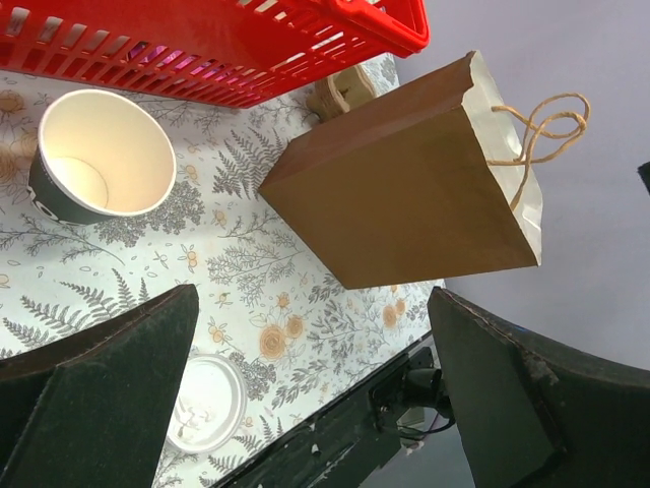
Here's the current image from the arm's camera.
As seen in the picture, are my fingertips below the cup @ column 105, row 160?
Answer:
Yes.
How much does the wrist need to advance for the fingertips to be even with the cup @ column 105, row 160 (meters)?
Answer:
Around 0.195 metres to go.
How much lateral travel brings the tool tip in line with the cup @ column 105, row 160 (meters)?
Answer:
It's 0.184 metres left.
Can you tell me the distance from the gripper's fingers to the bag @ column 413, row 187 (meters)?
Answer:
0.288 metres.
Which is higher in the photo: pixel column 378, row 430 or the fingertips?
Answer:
The fingertips are higher in the photo.
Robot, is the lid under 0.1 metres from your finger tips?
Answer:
no
